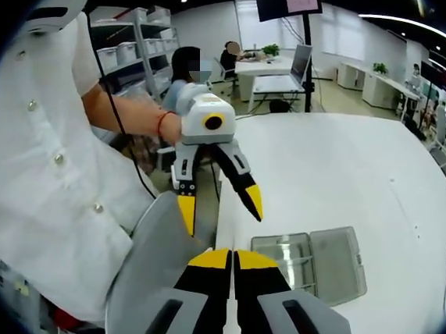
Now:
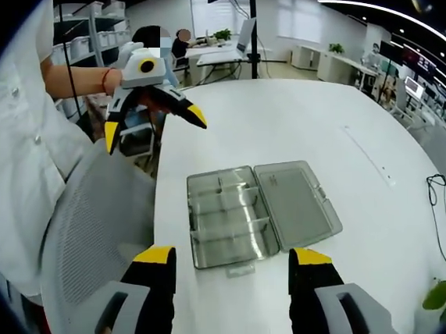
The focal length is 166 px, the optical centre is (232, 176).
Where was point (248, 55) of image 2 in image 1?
[303, 85]
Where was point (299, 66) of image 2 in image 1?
[345, 86]
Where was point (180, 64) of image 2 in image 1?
[228, 76]
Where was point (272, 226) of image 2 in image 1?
[315, 291]
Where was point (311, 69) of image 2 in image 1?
[356, 89]
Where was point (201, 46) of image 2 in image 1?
[250, 60]
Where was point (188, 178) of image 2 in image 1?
[253, 238]
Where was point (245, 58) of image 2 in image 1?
[301, 89]
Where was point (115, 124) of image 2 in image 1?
[192, 199]
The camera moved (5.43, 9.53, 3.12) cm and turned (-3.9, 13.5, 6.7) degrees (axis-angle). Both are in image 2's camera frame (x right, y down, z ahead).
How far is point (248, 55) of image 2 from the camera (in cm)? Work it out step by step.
Same point in image 1: (303, 85)
Lens distortion: too large to triangulate
Depth ≈ 80.0 cm
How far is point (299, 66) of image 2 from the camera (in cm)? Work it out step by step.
Same point in image 1: (345, 86)
Lens distortion: too large to triangulate
Depth ≈ 356.3 cm
